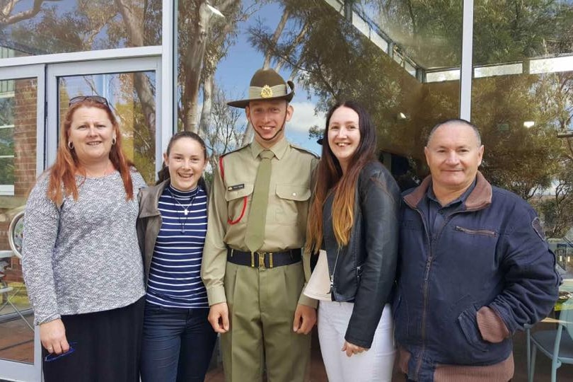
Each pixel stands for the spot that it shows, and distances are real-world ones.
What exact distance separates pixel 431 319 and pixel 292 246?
26.5 inches

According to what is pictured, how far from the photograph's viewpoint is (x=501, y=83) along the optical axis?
2850 mm

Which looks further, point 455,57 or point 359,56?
point 359,56

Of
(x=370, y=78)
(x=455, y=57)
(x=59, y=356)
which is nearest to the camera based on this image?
(x=59, y=356)

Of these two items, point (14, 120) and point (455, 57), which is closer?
point (455, 57)

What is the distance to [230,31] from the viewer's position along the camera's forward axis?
3.43m

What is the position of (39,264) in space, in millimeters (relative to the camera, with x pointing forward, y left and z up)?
(1608, 913, -274)

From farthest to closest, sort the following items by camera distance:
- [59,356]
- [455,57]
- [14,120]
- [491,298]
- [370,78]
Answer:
1. [370,78]
2. [14,120]
3. [455,57]
4. [59,356]
5. [491,298]

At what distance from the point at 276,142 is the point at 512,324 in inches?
46.7

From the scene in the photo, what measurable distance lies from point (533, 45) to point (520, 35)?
112 millimetres

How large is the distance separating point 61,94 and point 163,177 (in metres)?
1.43

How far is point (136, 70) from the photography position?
284 centimetres

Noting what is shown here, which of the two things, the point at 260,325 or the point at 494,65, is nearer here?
the point at 260,325

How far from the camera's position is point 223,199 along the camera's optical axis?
1986 millimetres

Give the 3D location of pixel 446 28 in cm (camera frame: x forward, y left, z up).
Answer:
(297, -110, 111)

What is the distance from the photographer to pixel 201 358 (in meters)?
1.96

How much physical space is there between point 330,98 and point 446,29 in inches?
40.5

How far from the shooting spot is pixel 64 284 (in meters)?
1.68

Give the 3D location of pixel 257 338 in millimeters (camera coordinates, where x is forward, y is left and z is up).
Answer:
(1935, 131, -657)

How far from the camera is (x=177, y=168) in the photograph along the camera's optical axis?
1872 millimetres

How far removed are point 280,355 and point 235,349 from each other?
20 centimetres

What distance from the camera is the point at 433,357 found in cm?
144

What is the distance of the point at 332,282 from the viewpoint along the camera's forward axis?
5.39 feet
